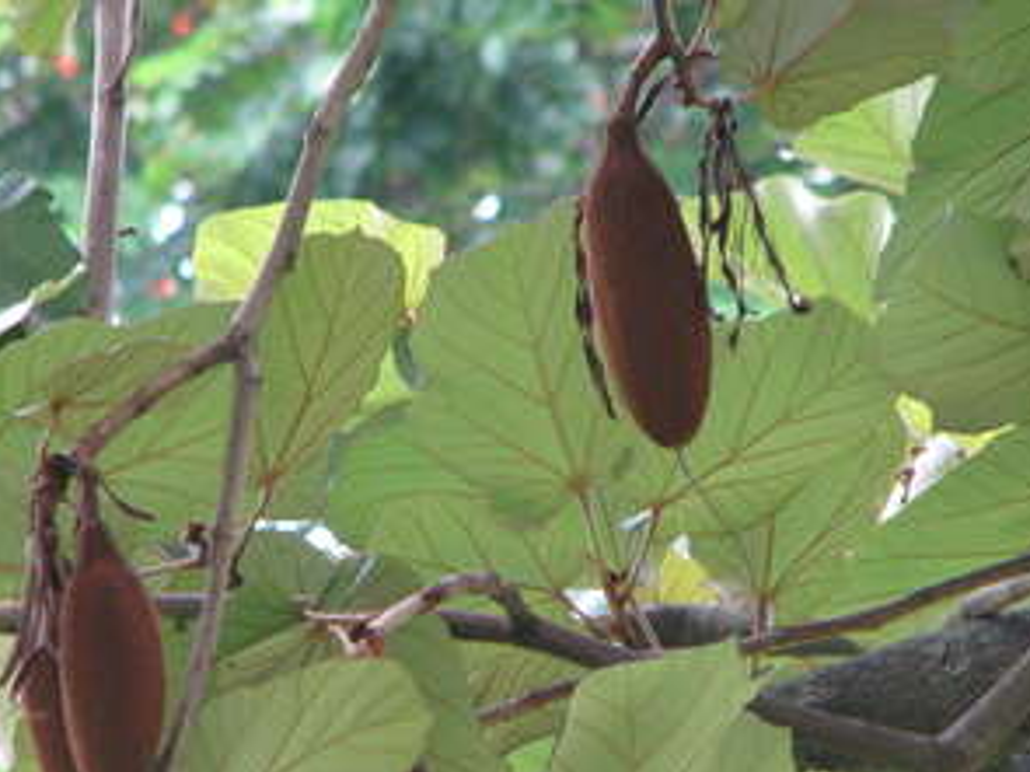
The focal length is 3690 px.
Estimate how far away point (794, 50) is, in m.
1.32
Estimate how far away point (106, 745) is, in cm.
107.4
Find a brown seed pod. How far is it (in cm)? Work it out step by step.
Location: (647, 288)
Edges: (612, 120), (675, 448)
Size in pixels = √((675 - 612)² + (448 - 120)²) = 334 px
True size ≈ 10.7 cm
Depth = focal length · true size / size in pixels = 3690 · 10.7 / 334 = 118.2 cm
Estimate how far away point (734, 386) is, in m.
1.45
